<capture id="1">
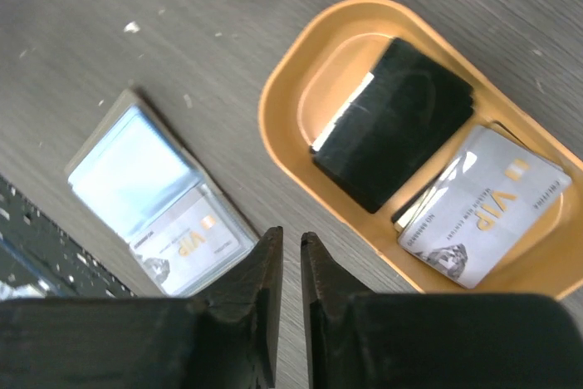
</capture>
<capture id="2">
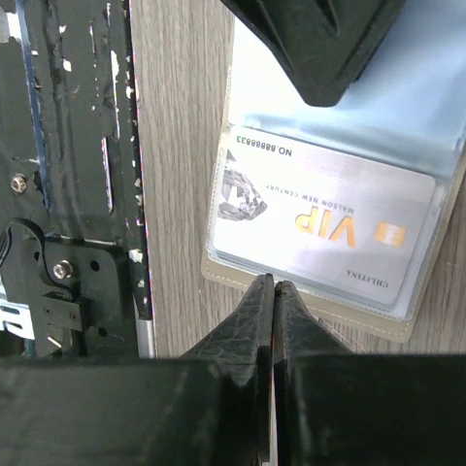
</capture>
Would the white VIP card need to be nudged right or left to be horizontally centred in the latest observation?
left
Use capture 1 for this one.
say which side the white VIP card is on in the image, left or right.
right
